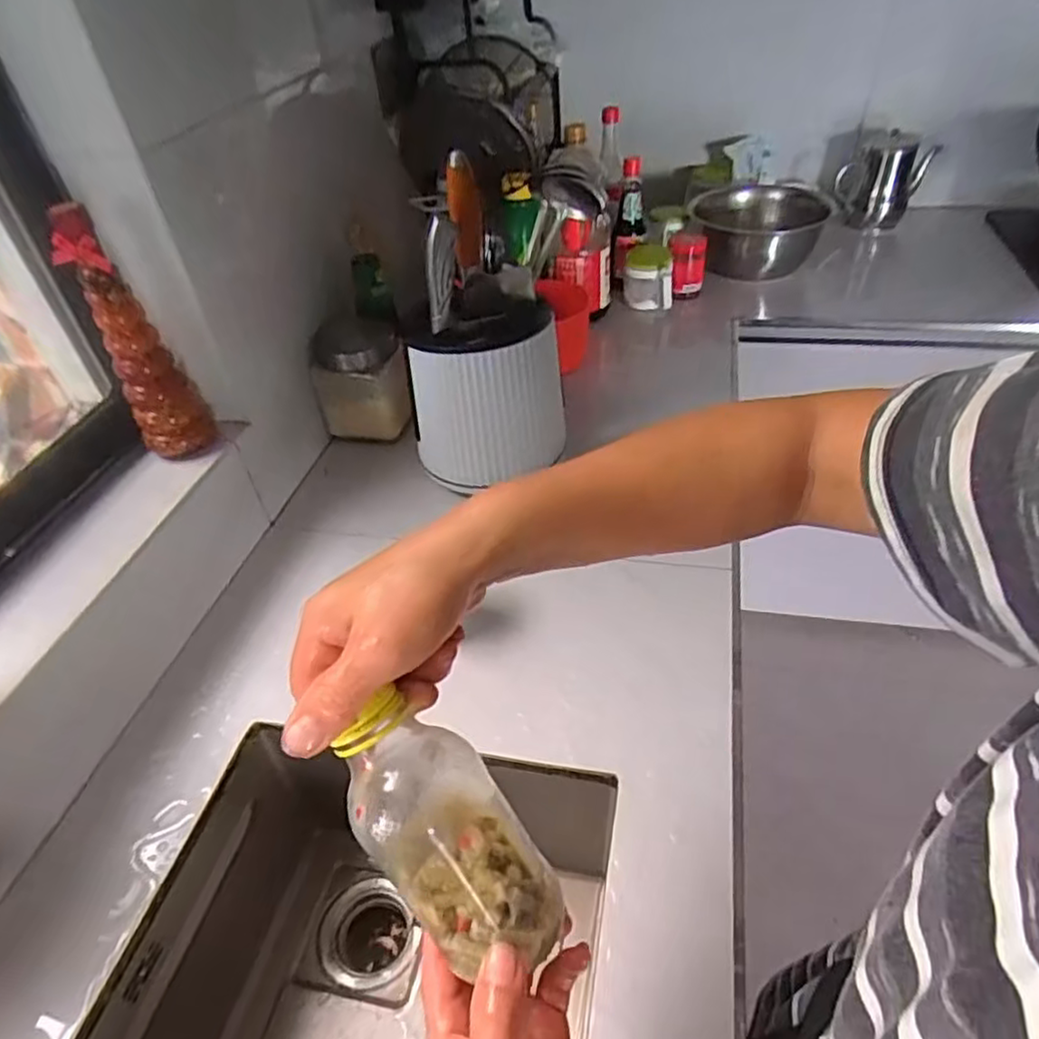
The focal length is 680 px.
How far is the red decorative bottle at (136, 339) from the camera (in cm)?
66.7
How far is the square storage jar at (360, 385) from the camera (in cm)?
92.1
